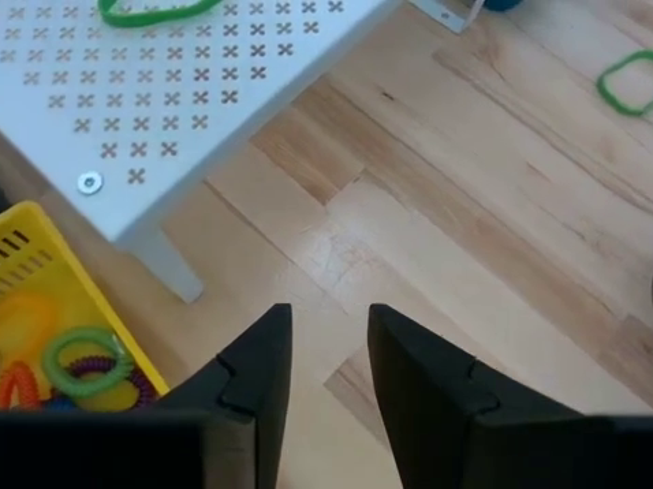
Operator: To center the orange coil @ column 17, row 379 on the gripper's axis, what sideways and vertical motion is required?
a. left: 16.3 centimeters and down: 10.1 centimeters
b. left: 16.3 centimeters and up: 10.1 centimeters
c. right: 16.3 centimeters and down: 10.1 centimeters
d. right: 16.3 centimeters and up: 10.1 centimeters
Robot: a
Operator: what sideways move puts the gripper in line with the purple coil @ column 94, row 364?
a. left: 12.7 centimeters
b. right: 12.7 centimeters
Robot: a
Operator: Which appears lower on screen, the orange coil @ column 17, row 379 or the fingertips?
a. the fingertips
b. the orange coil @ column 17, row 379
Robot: b
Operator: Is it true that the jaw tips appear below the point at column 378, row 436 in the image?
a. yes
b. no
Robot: b
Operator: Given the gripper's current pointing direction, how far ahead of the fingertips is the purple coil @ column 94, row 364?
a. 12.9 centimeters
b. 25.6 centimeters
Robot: a
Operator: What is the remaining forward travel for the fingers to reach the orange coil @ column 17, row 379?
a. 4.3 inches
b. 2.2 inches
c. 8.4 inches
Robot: a
